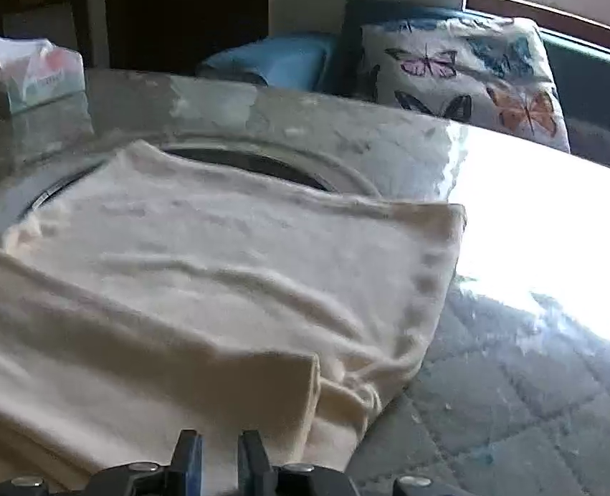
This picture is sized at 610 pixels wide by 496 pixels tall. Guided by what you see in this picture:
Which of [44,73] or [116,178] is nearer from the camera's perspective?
[116,178]

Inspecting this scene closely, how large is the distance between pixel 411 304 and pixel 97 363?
16.2cm

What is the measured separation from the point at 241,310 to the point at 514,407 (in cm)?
14.5

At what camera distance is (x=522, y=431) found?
0.721 ft

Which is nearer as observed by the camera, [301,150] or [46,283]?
[46,283]

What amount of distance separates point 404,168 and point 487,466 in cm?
31.1

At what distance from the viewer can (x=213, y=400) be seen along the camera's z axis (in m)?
0.199

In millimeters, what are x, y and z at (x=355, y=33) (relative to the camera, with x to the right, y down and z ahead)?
(203, -775, 1816)

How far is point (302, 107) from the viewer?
0.603 m

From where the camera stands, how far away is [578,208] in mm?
441

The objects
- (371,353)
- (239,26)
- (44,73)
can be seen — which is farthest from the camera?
(239,26)

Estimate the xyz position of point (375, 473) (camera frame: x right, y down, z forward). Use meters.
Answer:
(0.030, 0.088, 0.197)

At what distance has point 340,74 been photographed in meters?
1.796

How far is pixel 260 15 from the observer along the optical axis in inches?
86.12

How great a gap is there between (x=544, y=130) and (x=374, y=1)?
2.600ft

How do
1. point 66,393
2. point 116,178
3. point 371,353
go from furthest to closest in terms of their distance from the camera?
1. point 116,178
2. point 371,353
3. point 66,393

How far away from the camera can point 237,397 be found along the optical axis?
19.7 centimetres

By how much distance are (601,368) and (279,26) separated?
208.7 cm

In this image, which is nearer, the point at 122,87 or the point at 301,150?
the point at 301,150

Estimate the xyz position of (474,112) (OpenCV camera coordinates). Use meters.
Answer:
(0.495, -0.397, 1.459)

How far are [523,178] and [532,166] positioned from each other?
4.3 centimetres

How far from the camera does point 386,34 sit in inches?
63.58

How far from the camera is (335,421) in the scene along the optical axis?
0.657ft
